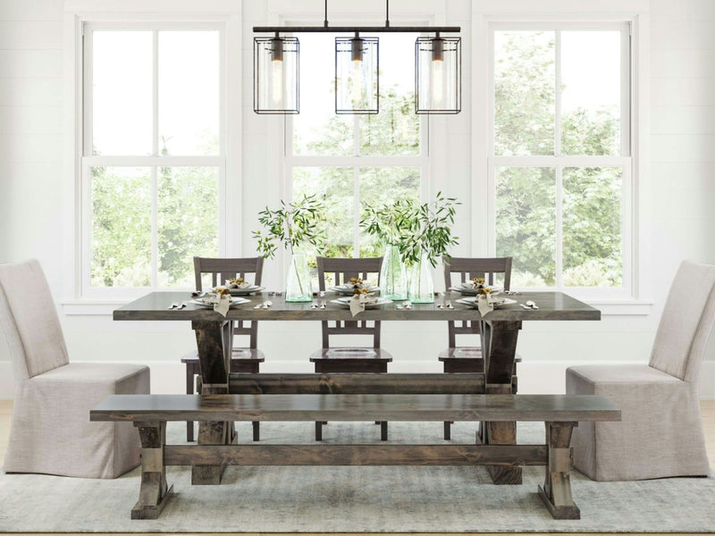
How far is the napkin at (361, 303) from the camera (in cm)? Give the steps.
Edges: (351, 315), (376, 298)
Physical size ~ 12.9 cm
Apparent size = sqrt((376 - 351)**2 + (315 - 298)**2) = 30 px
Focal length ~ 820 px
Distance from the camera = focal length * physical size / apparent size = 820 * 12.9 / 30 = 352.6 cm
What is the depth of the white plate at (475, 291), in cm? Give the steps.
Edges: (449, 290), (503, 291)
Physical size ~ 26.8 cm
Apparent size = sqrt((503 - 449)**2 + (291 - 290)**2) = 54 px
Distance from the camera = focal length * physical size / apparent size = 820 * 26.8 / 54 = 407.0 cm
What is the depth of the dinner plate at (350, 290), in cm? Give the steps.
Edges: (327, 290), (379, 288)
Physical size ~ 25.4 cm
Apparent size = sqrt((379 - 327)**2 + (290 - 288)**2) = 52 px
Distance from the camera = focal length * physical size / apparent size = 820 * 25.4 / 52 = 400.5 cm
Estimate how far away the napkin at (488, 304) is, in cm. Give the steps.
Edges: (476, 298), (504, 298)
Physical size ~ 11.7 cm
Apparent size = 504 - 476 = 28 px
Distance from the camera = focal length * physical size / apparent size = 820 * 11.7 / 28 = 342.6 cm
